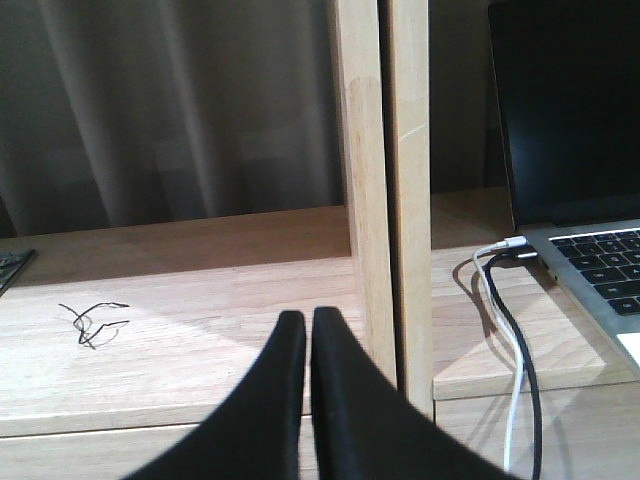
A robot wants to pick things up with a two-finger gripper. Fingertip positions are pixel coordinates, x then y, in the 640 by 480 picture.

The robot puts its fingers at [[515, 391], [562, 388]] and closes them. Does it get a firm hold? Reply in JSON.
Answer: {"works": false, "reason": "misses"}

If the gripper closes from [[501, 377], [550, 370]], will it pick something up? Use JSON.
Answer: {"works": false, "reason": "misses"}

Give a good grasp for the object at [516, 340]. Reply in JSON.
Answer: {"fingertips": [[491, 349], [538, 344]]}

